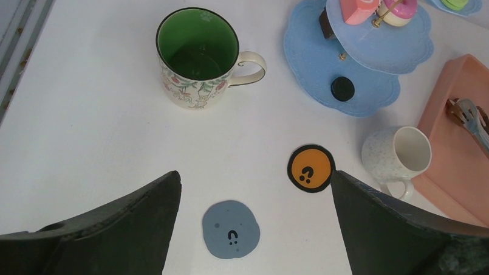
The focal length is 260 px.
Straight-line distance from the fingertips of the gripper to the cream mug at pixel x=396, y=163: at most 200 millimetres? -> No
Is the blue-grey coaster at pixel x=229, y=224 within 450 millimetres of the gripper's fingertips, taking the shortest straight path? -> Yes
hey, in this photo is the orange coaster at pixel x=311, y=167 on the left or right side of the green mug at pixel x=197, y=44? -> Right
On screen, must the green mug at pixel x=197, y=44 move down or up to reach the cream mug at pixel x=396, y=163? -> Down
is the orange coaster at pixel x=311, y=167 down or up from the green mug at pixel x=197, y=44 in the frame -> Down
